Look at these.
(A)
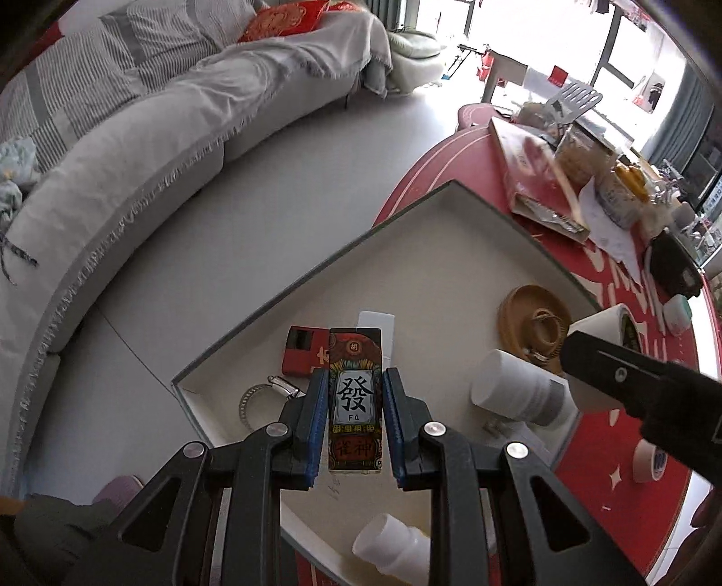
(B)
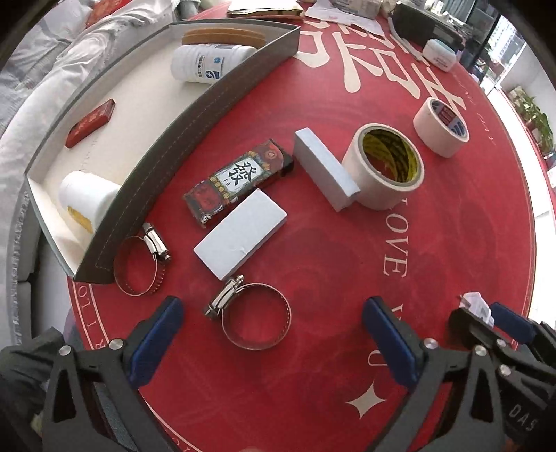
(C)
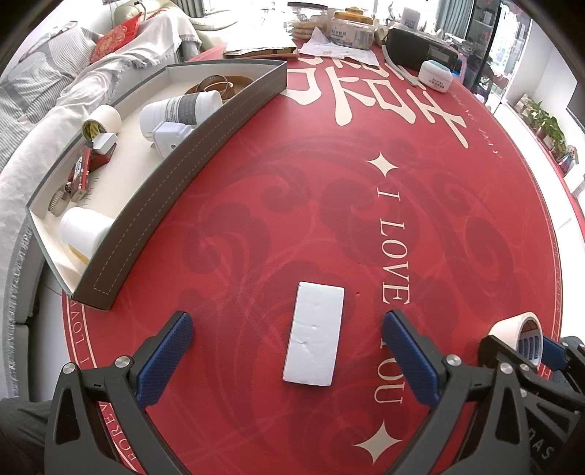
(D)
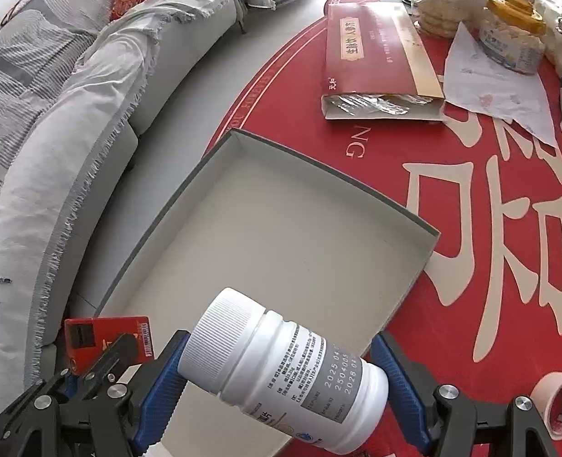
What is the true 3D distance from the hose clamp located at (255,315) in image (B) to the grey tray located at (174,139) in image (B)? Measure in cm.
About 11.4 cm

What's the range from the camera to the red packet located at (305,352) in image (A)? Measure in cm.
About 17.2 cm

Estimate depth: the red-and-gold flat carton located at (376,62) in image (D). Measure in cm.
About 26.5 cm

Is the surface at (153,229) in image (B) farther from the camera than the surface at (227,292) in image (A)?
No

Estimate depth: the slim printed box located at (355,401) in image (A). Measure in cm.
About 11.3 cm

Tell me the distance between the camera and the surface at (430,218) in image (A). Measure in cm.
About 24.6 cm

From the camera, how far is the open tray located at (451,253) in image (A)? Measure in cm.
About 23.3 cm

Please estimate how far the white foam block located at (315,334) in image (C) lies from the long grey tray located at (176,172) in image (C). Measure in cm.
About 12.9 cm

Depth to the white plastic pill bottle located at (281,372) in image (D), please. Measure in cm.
About 7.6 cm

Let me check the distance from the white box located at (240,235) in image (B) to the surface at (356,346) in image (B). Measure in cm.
About 9.2 cm

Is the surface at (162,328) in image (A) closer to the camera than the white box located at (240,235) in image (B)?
No

